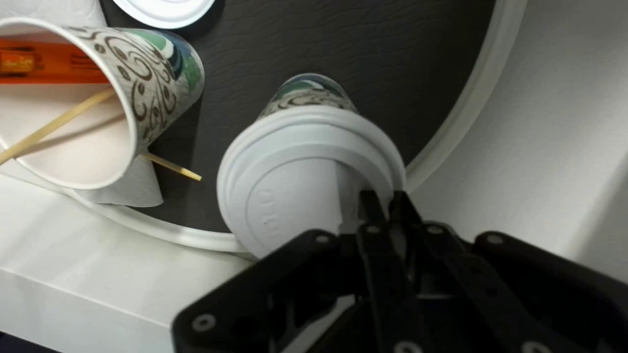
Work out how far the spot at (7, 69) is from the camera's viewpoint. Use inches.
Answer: 7 inches.
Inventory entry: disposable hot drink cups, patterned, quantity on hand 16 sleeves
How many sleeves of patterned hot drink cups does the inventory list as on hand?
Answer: 16 sleeves
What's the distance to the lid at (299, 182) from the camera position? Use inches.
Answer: 6 inches.
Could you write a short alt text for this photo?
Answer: A black robotic gripper reaches over a lidded paper cup beside another cup lying on its side.
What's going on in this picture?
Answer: A black gripper is positioned at a white-lidded patterned cup on a dark surface with a pale rim, near a tipped-over cup with an orange object and a thin wooden stick by it.
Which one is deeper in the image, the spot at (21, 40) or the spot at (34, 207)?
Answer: The spot at (34, 207).
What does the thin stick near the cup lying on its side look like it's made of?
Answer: Wood
